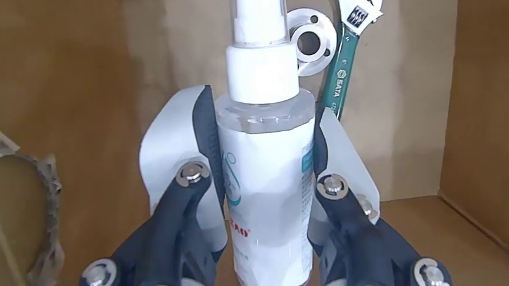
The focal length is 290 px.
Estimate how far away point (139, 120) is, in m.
0.25
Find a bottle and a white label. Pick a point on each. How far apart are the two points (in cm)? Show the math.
Bottle: pixel (265, 118), depth ≈ 9.7 cm
White label: pixel (268, 169), depth ≈ 10.4 cm
Gap in the image plane ≈ 1.8 cm
Depth gap = 10.4 − 9.7 = 0.7 cm
Distance = √(gap in the image plane² + depth gap²) = √(1.8² + 0.7²) = 1.9 cm
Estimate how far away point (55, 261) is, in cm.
12.4
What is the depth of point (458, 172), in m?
0.27
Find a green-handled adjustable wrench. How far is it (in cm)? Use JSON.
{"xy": [359, 12], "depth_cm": 23.7}
